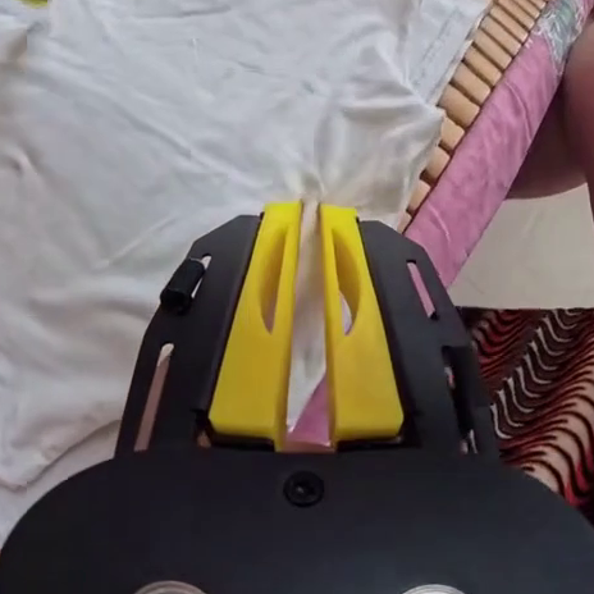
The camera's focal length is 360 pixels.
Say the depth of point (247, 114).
roughly 18.6 centimeters
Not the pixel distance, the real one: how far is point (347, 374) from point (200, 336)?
roughly 3.3 centimeters
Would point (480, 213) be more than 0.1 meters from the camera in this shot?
yes
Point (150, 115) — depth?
roughly 17.9 centimeters
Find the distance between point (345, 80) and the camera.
roughly 19.2 centimeters
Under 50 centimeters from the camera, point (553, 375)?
yes
